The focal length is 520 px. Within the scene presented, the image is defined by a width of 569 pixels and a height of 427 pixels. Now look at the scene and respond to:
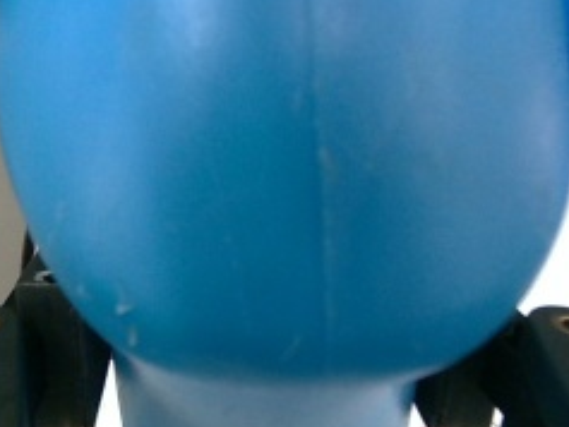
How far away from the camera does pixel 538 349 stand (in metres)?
0.073

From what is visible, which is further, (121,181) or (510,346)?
(510,346)

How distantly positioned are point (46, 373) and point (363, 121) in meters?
0.059

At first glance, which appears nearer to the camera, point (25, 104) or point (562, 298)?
point (25, 104)

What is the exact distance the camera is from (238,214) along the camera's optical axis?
49 mm

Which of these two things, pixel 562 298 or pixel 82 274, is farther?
pixel 562 298

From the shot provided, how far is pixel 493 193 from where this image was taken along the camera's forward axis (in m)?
0.055

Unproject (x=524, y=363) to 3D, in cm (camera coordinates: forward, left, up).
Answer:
(7.5, -3.1, -2.0)

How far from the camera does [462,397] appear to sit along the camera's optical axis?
8.4 centimetres

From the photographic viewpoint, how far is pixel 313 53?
0.149 ft

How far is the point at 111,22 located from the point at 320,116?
0.067ft

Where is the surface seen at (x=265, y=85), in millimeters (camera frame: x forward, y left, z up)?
(45, 2, 11)

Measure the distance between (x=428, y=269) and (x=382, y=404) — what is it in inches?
0.94

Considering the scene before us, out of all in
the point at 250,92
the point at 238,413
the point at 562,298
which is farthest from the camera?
the point at 562,298

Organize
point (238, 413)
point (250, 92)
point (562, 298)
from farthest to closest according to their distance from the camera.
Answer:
point (562, 298) → point (238, 413) → point (250, 92)

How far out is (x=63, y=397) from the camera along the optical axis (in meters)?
0.075

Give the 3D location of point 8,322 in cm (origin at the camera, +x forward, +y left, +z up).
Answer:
(6.9, 3.9, -1.6)

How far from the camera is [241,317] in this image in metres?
0.054

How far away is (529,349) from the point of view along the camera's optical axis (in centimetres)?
7.5

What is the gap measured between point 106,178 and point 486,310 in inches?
1.73

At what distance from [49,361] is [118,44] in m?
0.051

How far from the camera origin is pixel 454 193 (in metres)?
0.053

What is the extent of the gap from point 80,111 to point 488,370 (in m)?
0.069
